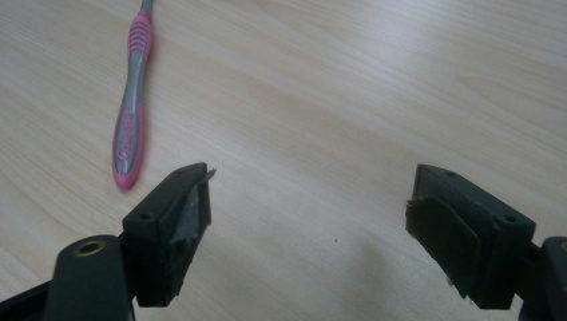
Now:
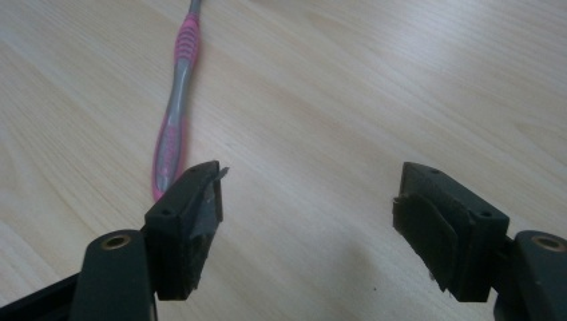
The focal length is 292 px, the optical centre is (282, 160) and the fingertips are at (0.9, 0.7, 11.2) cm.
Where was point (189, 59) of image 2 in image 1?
[143, 51]
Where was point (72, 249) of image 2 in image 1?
[38, 240]
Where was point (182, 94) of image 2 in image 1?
[138, 84]
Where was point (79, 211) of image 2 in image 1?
[43, 204]
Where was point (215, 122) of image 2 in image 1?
[174, 108]
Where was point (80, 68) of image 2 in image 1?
[37, 73]
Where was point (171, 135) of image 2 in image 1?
[128, 121]
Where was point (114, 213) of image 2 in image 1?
[78, 201]
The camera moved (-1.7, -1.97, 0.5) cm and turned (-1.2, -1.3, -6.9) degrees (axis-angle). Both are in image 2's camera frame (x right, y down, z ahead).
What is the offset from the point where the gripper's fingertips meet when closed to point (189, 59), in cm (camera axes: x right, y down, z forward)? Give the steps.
Same point in image 1: (143, 51)
Lens distortion: small
Without the rotation = (143, 51) rotated by (1.2, 1.3, 6.9) degrees = (164, 30)
Disparity in y = 30 - 59 = -29 px
Pixels from centre = 30 - 160 = -130 px
Depth = (focal length * move down - pixels from centre * move ahead) / disparity = (292 * (-1.97) - (-130) * 0.5) / (-29) = (-575.24 - (-65)) / (-29) = -510.24 / (-29) = 17.6 cm
Right of the camera = (x - centre x) * depth / focal length = (189 - 282) * 17.6 / 292 = -5.6 cm
Down from the camera = (y - centre y) * depth / focal length = (59 - 160) * 17.6 / 292 = -6.1 cm
Offset = (right, down, depth) - fingertips = (-5.6, -6.1, 17.6) - (0.9, 0.7, 11.2) = (-6.5, -6.8, 6.4) cm
Would the fingertips close on that exact spot? no
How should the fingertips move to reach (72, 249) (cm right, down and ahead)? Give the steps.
Same point in image 1: (38, 240)
Lens distortion: small
Without the rotation = (38, 240) rotated by (1.2, 1.3, 6.9) degrees = (43, 203)
Disparity in y = 203 - 249 = -46 px
Pixels from centre = 203 - 160 = 43 px
Depth = (focal length * move down - pixels from centre * move ahead) / disparity = (292 * (-1.97) - 43 * 0.5) / (-46) = (-575.24 - 21.5) / (-46) = -596.74 / (-46) = 13.0 cm
Right of the camera ≈ -9.5 cm
Down from the camera ≈ 4.0 cm
Offset = (right, down, depth) - fingertips = (-9.5, 4.0, 13.0) - (0.9, 0.7, 11.2) = (-10.4, 3.3, 1.8) cm
Would the fingertips close on that exact spot? no
